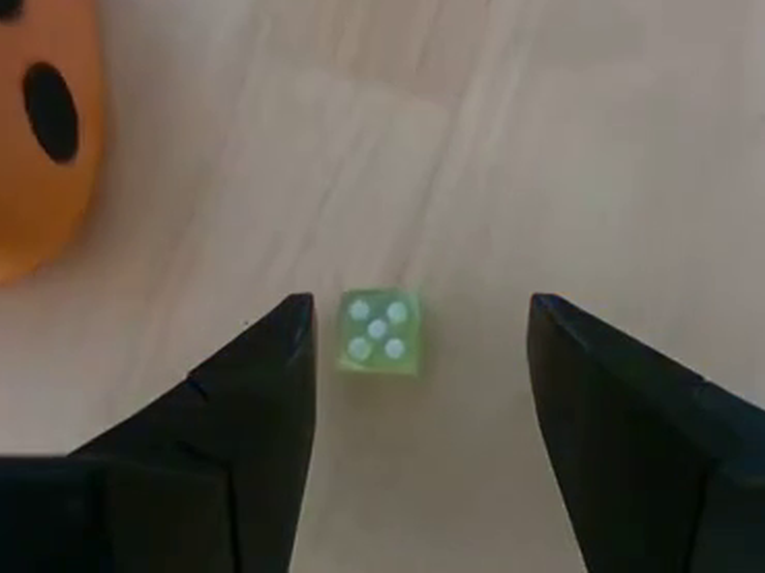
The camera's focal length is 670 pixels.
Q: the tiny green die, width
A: 1.5 centimetres
